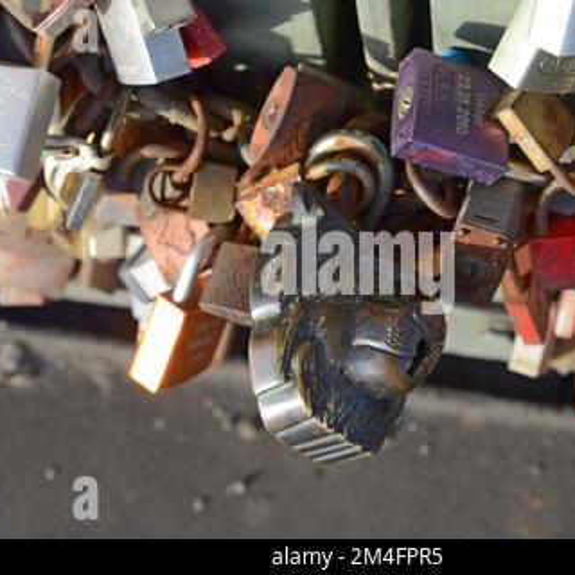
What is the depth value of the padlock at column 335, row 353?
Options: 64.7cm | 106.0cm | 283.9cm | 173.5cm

64.7cm

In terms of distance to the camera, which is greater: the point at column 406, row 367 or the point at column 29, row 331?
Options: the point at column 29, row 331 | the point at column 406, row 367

the point at column 29, row 331

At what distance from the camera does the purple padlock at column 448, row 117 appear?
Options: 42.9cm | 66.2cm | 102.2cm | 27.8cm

66.2cm

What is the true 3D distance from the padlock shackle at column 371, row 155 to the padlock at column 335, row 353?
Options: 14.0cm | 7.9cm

7.9cm

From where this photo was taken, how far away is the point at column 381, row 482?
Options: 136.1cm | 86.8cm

86.8cm

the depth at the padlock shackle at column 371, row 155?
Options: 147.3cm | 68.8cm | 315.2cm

68.8cm

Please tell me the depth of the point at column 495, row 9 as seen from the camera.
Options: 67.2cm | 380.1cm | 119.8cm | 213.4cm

67.2cm

